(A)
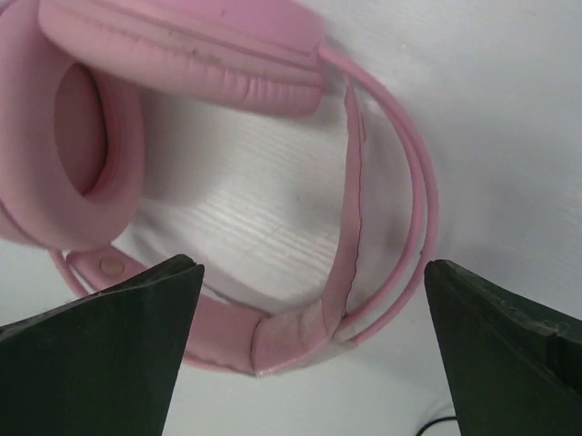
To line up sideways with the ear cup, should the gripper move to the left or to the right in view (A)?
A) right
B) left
B

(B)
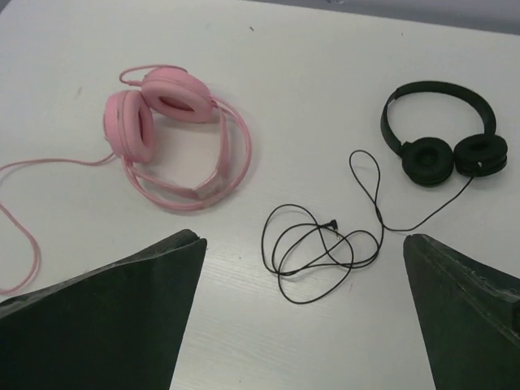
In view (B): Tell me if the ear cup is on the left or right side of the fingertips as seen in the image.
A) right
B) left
A

